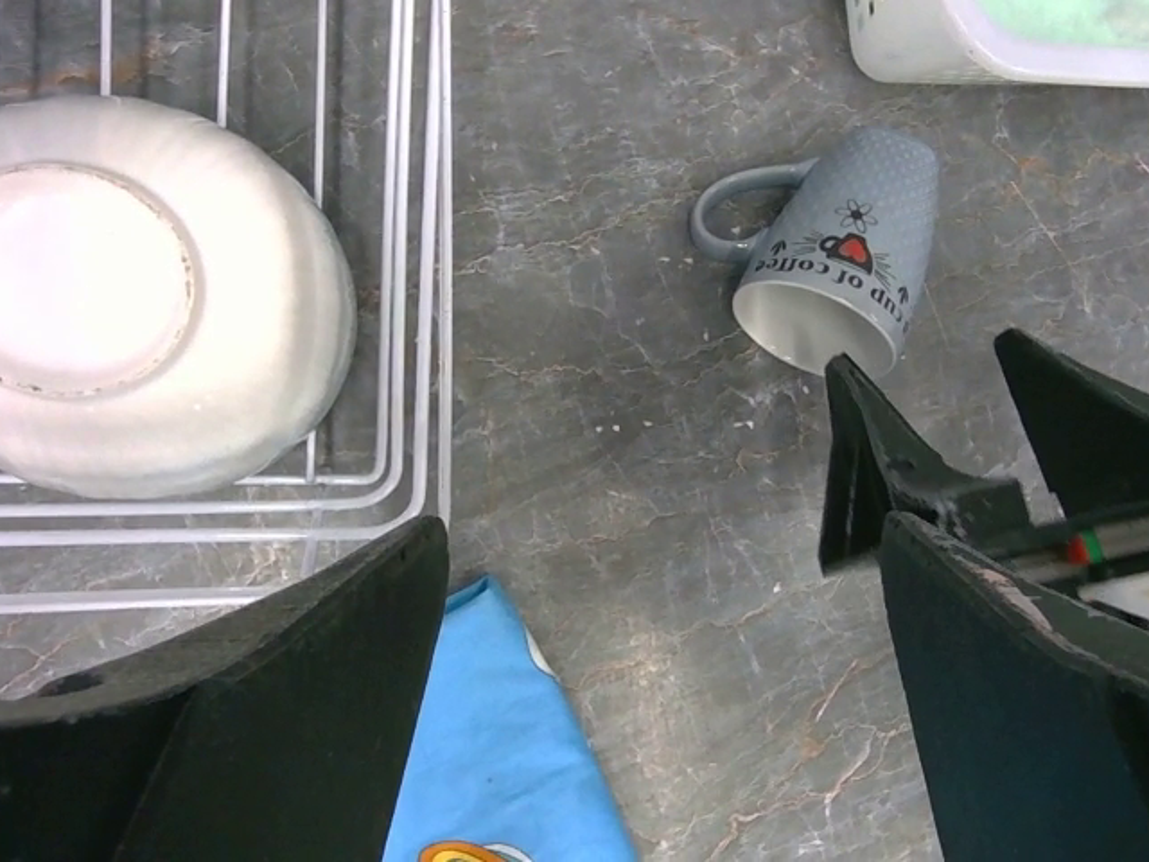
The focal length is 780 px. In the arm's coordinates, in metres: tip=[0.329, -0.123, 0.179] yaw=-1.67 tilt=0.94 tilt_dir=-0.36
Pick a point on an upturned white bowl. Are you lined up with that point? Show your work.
Upturned white bowl: at (114, 297)
Going straight down, the gripper lands at: (522, 486)
Error right in the picture ≈ -0.111 m
Error up in the picture ≈ 0.051 m
Picture right, in the arm's axes = (cos(yaw), sin(yaw)) = (cos(-1.67), sin(-1.67)) = (-0.099, -0.995)
Picture up, in the arm's axes = (-sin(yaw), cos(yaw)) = (0.995, -0.099)
Move = error right × picture right + error up × picture up = -0.111 × (-0.099, -0.995) + 0.051 × (0.995, -0.099) = (0.062, 0.105) m
Goal = tip + move = (0.329, -0.123) + (0.062, 0.105) = (0.391, -0.018) m
Distance to move = √(0.062² + 0.105²) = 0.122 m
Lined up (within 0.02 m)? 0.122 ≥ 0.02, so no
